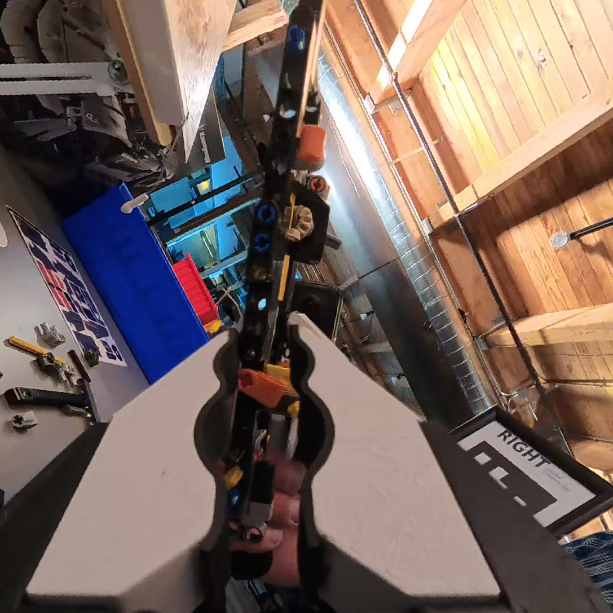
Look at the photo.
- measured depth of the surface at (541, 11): 3250 millimeters
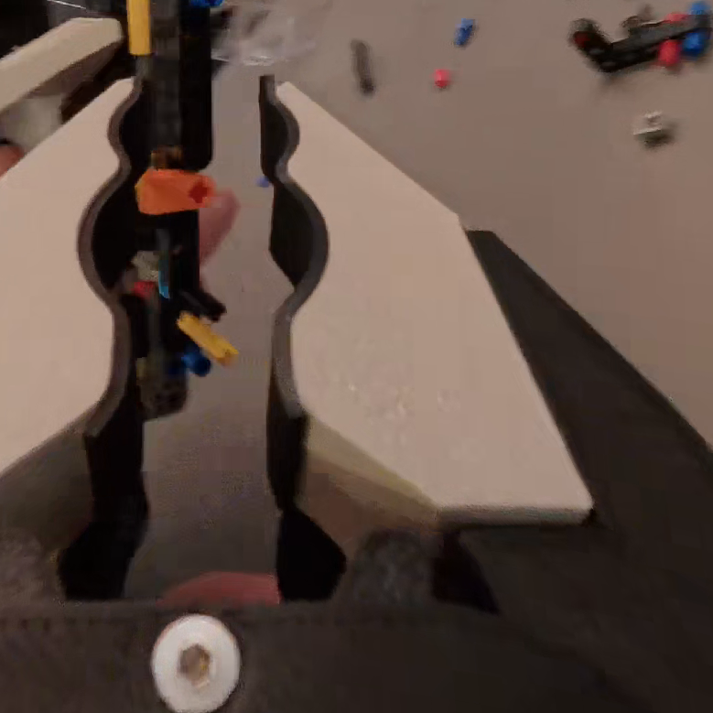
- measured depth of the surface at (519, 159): 300 millimeters
